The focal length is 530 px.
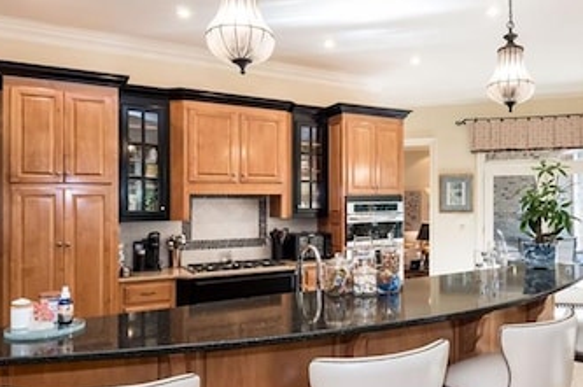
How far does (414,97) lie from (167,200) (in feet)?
13.3

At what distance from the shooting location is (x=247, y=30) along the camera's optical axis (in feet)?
8.60

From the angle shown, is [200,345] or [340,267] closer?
[200,345]

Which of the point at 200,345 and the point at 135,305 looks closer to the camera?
the point at 200,345

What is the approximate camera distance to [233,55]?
2695 millimetres

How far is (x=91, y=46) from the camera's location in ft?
17.7

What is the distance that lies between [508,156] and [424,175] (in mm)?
4209

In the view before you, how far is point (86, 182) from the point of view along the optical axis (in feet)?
15.1

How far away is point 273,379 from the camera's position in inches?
79.5

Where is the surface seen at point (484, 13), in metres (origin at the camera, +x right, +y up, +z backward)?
(1.62, 1.51, -4.38)

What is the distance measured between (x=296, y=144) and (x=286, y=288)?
4.95ft

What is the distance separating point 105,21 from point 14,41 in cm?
78

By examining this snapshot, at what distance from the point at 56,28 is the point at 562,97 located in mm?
5787

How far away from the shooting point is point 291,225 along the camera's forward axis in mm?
5830

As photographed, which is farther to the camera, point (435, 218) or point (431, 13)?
point (435, 218)

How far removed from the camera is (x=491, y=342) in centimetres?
257

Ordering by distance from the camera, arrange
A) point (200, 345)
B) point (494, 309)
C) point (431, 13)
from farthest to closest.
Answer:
point (431, 13) > point (494, 309) > point (200, 345)

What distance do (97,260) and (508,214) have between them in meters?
5.19

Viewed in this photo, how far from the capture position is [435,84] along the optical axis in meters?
6.90

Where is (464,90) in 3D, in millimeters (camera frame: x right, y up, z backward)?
(2355, 1400, -7037)

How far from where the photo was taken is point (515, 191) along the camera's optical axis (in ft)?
23.1

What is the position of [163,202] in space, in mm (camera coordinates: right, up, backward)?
(-1097, -99, -5098)

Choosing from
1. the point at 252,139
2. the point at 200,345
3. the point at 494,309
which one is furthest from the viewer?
the point at 252,139
